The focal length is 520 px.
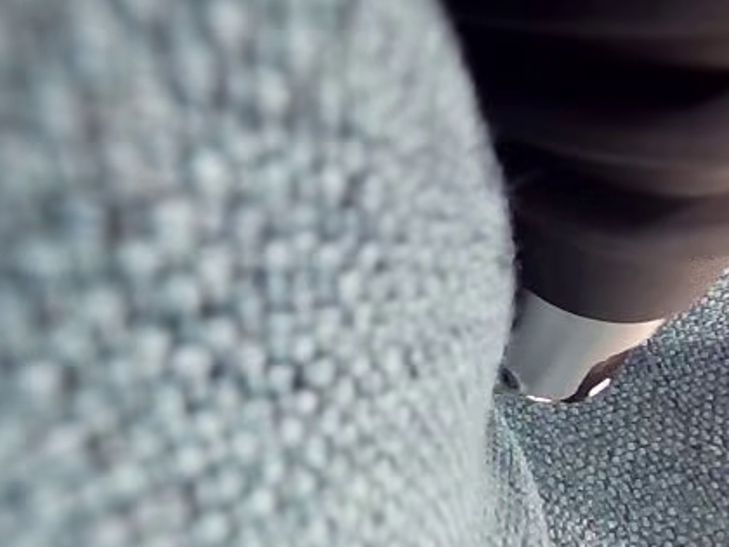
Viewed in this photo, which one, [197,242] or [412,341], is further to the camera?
[412,341]

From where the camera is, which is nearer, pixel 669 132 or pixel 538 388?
pixel 669 132

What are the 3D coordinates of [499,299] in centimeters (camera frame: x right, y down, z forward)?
(2.0, 0.4, 7.7)

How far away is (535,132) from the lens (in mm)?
62

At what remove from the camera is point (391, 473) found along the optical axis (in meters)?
0.064

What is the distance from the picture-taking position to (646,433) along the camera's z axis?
0.098m

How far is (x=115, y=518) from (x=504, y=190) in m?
0.056

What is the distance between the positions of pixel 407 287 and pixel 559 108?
2.7 centimetres

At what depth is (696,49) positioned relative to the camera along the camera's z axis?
5.2 cm

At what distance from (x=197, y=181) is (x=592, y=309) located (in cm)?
6.0

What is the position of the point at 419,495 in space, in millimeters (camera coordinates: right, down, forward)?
(7, 28, 69)

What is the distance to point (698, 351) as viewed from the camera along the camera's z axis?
99 millimetres

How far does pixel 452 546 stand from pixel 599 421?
39 mm

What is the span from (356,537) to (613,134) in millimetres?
54

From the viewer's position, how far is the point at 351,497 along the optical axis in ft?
0.196

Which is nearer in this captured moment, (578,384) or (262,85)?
(262,85)

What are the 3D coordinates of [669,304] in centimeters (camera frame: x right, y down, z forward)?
(4.4, 0.4, 7.6)

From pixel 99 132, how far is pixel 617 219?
2.33 inches

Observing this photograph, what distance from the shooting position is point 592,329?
0.079 m

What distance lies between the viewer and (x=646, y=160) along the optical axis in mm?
60

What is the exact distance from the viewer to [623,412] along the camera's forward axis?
99mm
